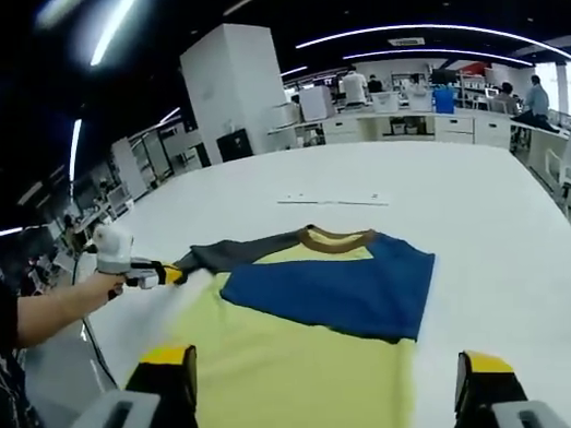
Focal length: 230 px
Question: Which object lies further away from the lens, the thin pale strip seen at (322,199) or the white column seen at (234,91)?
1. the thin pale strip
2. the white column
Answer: 2. the white column

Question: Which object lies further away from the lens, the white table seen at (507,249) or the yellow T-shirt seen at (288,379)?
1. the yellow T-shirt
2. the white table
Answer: 2. the white table

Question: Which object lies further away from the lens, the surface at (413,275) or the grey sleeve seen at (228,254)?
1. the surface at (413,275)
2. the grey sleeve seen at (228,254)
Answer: 2. the grey sleeve seen at (228,254)

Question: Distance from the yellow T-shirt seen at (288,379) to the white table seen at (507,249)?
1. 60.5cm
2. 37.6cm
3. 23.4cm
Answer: 2. 37.6cm

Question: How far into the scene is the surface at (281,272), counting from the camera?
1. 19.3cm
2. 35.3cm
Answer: 2. 35.3cm

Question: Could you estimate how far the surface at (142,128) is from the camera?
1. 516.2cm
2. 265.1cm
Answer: 1. 516.2cm

